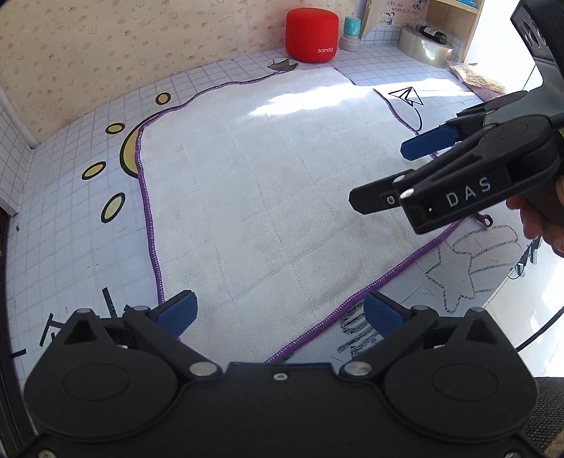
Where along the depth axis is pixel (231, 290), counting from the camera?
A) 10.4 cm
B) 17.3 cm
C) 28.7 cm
B) 17.3 cm
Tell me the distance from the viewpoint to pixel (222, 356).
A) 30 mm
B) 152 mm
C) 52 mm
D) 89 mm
B) 152 mm
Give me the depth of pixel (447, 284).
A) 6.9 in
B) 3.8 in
A) 6.9 in
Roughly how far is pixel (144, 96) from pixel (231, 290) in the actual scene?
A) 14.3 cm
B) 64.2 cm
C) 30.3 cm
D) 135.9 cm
C) 30.3 cm
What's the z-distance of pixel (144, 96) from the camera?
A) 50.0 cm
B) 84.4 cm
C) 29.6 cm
C) 29.6 cm
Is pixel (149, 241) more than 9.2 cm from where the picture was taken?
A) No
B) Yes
B) Yes
